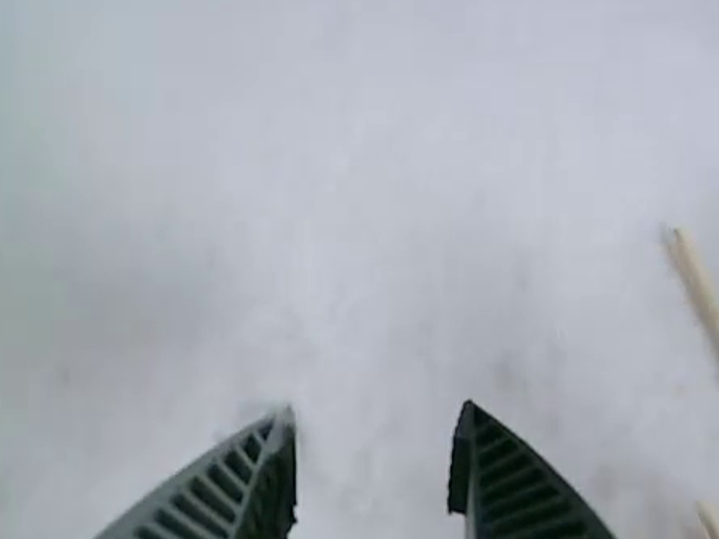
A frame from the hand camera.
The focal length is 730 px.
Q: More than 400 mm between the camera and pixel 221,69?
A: No
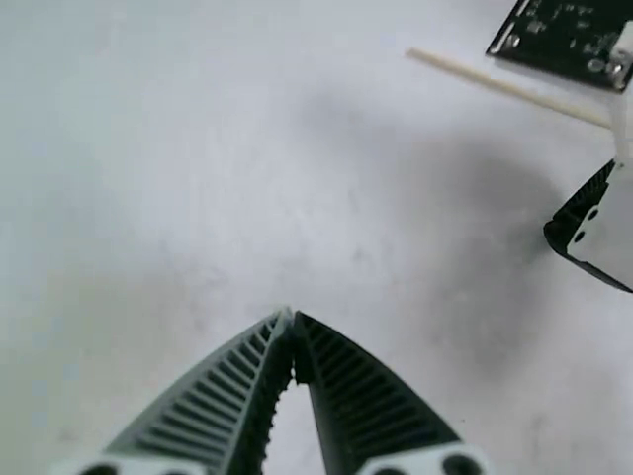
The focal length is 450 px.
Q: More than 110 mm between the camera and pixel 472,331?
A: Yes
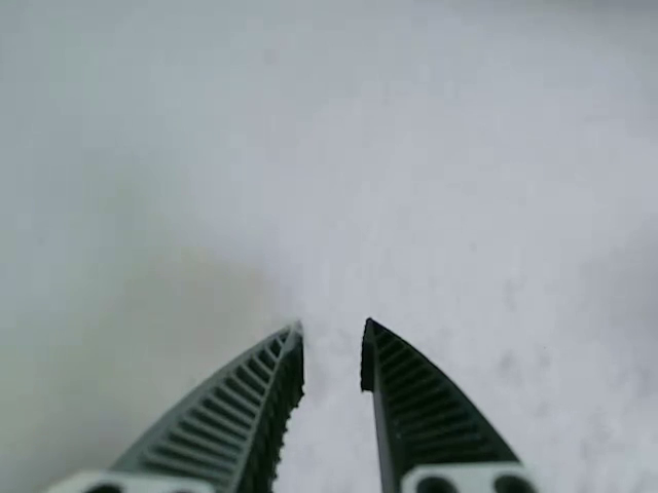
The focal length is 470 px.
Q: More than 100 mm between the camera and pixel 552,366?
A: Yes
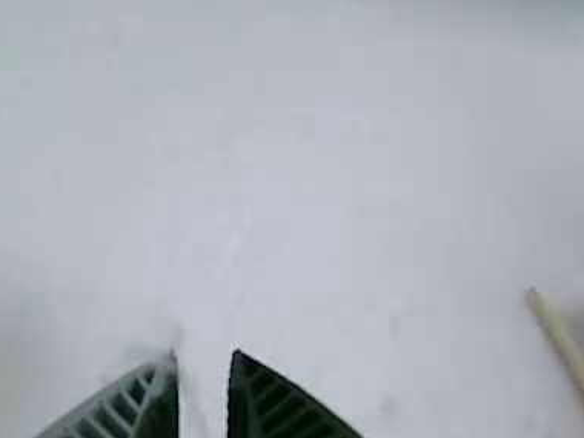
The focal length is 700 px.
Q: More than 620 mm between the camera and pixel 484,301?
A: No
